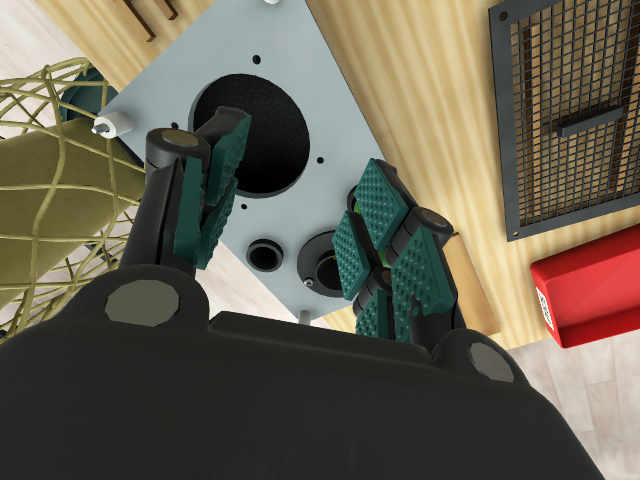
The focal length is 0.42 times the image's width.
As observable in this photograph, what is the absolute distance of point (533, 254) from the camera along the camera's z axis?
1.525 ft

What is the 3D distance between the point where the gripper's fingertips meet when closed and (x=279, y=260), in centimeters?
19.1

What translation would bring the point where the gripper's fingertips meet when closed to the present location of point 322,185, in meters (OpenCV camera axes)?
(0.013, -0.035, 0.142)

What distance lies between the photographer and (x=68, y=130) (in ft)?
2.692

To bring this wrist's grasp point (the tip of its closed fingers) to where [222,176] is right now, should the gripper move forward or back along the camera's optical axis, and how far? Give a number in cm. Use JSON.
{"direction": "back", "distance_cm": 3.7}

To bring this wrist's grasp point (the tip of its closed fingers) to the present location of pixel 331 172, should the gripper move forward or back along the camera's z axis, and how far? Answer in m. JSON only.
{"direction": "forward", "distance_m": 0.135}

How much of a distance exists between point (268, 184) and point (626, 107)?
0.434 m

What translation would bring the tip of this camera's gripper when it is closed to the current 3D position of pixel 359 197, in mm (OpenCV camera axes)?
(29, -3, 7)

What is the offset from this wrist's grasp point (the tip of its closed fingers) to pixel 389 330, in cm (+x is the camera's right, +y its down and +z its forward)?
(3.3, 4.6, -3.5)

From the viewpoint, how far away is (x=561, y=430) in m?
0.042

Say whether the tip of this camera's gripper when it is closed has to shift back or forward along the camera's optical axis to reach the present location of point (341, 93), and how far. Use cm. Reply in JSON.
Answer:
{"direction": "forward", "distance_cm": 9.8}

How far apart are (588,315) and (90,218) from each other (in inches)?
46.59

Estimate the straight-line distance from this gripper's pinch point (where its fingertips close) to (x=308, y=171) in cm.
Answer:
14.3

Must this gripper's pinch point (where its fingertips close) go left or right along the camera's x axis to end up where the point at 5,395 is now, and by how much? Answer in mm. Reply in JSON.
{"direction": "left", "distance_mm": 16}

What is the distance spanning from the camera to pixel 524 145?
0.355m

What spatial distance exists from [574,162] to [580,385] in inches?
103.85

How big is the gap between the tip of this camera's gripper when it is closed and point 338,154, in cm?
14.1

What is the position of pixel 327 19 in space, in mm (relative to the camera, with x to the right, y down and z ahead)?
(8, -235, 303)

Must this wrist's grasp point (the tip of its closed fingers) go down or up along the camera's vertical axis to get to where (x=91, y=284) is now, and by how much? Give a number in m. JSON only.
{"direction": "down", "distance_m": 0.023}

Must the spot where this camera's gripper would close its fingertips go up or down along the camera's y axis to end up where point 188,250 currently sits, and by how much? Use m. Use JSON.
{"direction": "down", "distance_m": 0.019}
